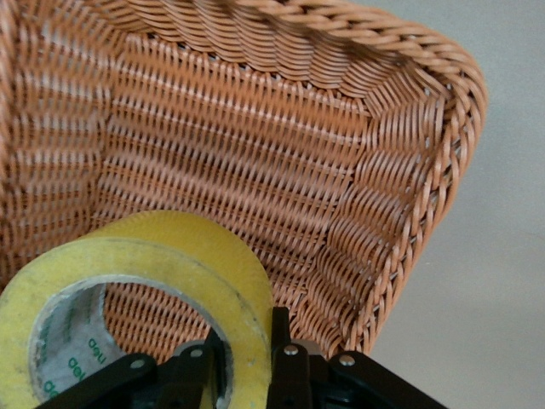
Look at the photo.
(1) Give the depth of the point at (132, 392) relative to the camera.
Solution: 10.1 centimetres.
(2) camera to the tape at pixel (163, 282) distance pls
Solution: 11.8 centimetres.
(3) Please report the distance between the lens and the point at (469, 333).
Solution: 24.7 centimetres.
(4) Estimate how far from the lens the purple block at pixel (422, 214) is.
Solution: Not in the image.
